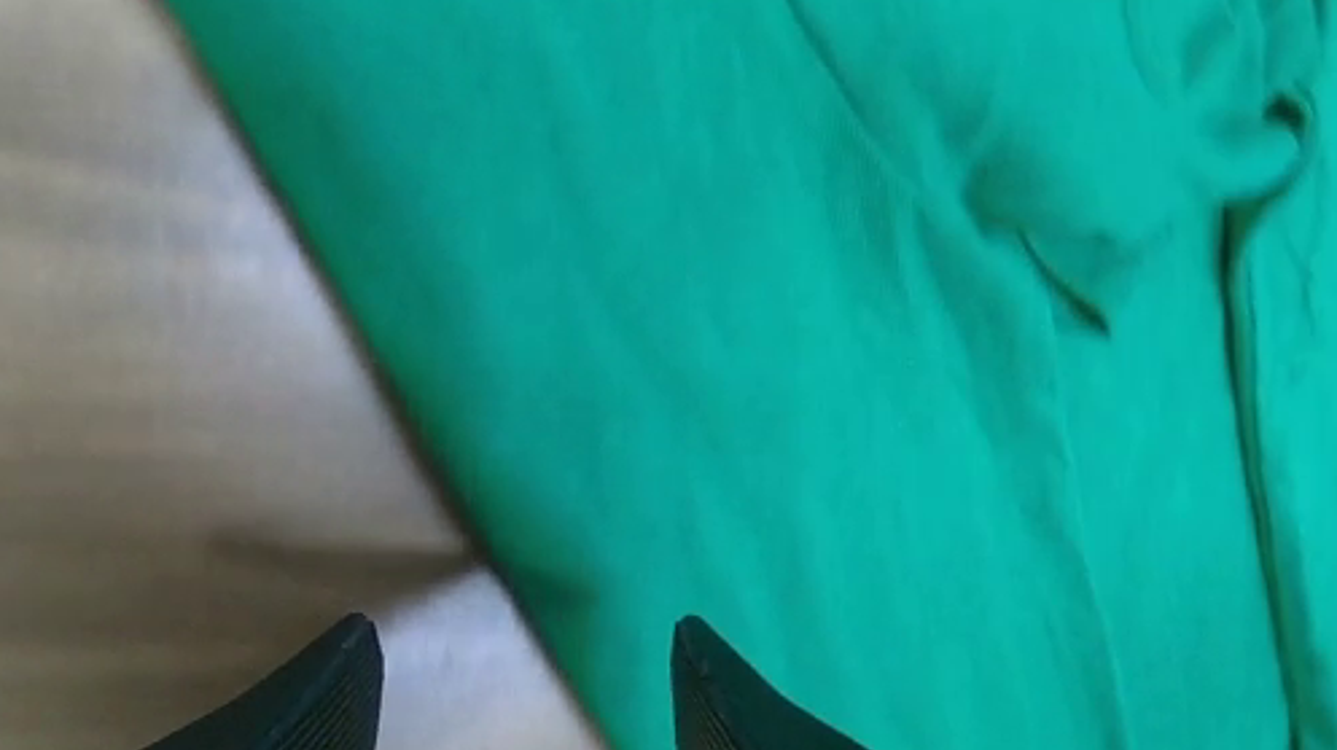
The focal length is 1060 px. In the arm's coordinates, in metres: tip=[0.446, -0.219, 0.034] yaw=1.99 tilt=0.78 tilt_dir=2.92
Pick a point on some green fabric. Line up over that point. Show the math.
Green fabric: pixel (870, 262)
Spot straight below the gripper: (476, 612)
Error right in the picture ~ 0.068 m
Error up in the picture ~ 0.050 m
Picture right, in the arm's axes = (cos(yaw), sin(yaw)) = (cos(1.99), sin(1.99)) = (-0.407, 0.913)
Picture up, in the arm's axes = (-sin(yaw), cos(yaw)) = (-0.913, -0.407)
Move = error right * picture right + error up * picture up = 0.068 * (-0.407, 0.913) + 0.050 * (-0.913, -0.407) = (-0.073, 0.042) m
Target = tip + move = (0.446, -0.219) + (-0.073, 0.042) = (0.373, -0.177) m
Distance to move = sqrt((-0.073)**2 + 0.042**2) = 0.084 m
Lined up before moving (within 0.02 m)? 0.084 >= 0.02, so no
